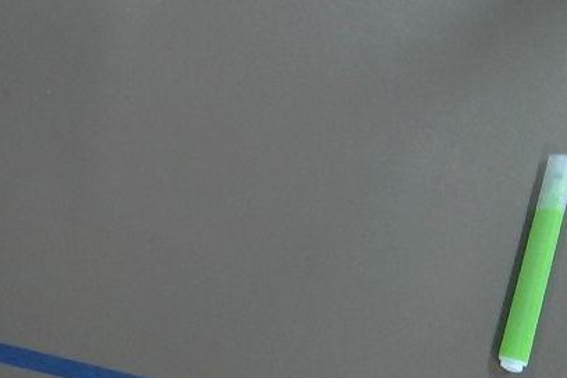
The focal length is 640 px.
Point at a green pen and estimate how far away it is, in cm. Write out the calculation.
Pixel: (530, 289)
Edge pixels: (510, 371), (563, 154)
Size in the image = sqrt((563 - 510)^2 + (371 - 154)^2) = 223 px
Actual size: about 13.7 cm
Distance from the camera = focal length * actual size / size in the image = 640 * 13.7 / 223 = 39.3 cm
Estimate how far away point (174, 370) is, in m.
0.34
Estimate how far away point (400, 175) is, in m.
0.38
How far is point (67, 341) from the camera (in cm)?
33.5
